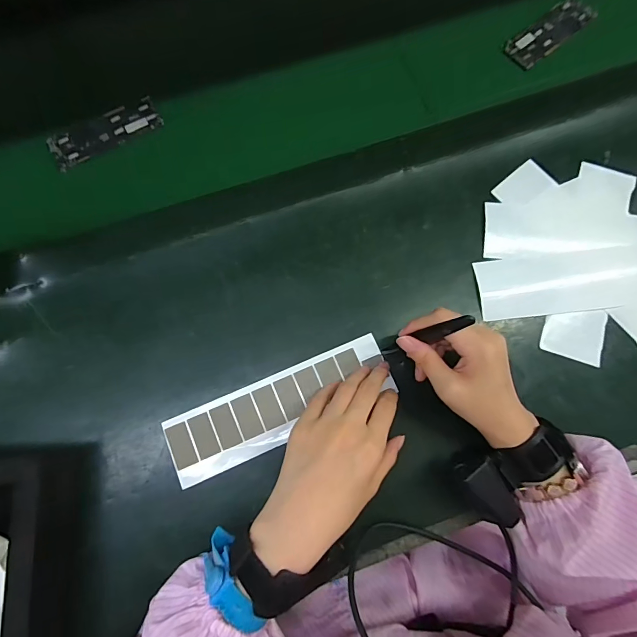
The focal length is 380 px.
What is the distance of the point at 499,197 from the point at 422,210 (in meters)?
0.09

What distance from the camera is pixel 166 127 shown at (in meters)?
0.43

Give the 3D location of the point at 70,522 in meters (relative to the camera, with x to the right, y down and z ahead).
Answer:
(-0.213, 0.175, 0.318)

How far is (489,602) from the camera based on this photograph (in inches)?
14.59

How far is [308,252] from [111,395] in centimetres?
23.7

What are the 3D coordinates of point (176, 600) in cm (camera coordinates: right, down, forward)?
(-10.4, 20.6, 27.0)

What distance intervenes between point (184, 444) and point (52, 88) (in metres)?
0.75

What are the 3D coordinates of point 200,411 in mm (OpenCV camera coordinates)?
(-113, 88, 358)

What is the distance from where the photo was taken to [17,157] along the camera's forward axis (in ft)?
1.38

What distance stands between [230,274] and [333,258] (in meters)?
0.11

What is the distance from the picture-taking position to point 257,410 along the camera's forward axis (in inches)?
14.21

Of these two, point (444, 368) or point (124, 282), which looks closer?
point (444, 368)

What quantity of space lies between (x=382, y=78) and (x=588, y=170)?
248 mm

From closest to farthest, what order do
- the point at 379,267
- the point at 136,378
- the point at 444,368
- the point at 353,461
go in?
the point at 353,461 < the point at 444,368 < the point at 136,378 < the point at 379,267

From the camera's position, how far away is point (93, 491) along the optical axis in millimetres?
335

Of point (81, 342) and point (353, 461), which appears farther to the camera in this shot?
point (81, 342)

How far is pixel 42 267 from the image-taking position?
37.9 centimetres

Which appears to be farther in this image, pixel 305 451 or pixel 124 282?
pixel 124 282

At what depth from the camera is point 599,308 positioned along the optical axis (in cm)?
39.5

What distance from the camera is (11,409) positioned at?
1.136 feet

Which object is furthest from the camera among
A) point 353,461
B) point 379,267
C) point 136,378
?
point 379,267

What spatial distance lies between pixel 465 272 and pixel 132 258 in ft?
1.11

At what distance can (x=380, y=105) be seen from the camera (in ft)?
1.50
